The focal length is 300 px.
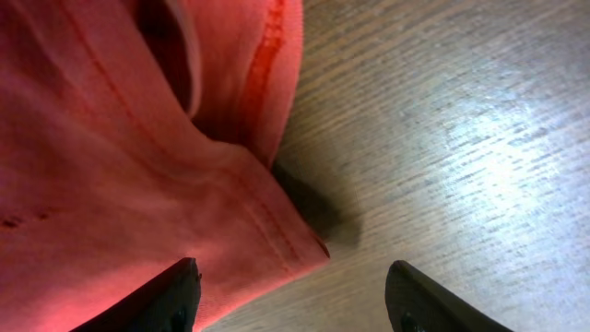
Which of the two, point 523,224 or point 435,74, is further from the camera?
point 523,224

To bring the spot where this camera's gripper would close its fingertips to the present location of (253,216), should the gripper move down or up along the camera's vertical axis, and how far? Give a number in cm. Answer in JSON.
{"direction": "up", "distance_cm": 1.8}

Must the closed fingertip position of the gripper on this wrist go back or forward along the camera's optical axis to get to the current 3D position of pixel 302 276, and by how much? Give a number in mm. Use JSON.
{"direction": "forward", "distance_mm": 20}

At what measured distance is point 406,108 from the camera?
0.089 m

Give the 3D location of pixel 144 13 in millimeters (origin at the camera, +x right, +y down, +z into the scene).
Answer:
(-36, -37, 73)

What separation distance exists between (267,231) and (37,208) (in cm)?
7.2

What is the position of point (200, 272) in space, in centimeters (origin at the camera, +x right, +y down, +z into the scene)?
(-3.4, 3.9, 10.9)

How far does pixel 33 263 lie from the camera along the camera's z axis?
0.101 m

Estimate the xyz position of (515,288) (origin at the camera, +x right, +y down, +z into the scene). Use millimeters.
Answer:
(88, 49, 117)

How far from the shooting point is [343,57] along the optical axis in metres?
0.083

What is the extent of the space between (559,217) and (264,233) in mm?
103

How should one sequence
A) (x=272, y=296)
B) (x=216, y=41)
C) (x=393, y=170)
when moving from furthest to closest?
(x=272, y=296)
(x=393, y=170)
(x=216, y=41)

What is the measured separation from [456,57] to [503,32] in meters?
0.013

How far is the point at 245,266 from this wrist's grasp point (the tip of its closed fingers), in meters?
0.019

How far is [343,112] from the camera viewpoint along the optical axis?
0.089 metres

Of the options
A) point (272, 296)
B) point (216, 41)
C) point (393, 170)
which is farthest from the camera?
point (272, 296)

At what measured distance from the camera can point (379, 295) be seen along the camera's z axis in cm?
11.8

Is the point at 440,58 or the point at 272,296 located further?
the point at 272,296

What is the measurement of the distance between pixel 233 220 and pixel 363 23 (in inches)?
2.75

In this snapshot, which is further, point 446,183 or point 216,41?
point 446,183

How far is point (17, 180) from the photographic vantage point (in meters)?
0.086

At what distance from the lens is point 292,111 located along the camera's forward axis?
0.089m

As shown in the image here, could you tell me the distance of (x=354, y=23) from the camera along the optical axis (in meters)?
0.079

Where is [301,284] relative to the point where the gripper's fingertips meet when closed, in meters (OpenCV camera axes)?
(0.004, 0.012, 0.021)

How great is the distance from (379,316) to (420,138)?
0.077 m

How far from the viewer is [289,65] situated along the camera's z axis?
0.081 metres

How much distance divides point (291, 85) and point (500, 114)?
6.3cm
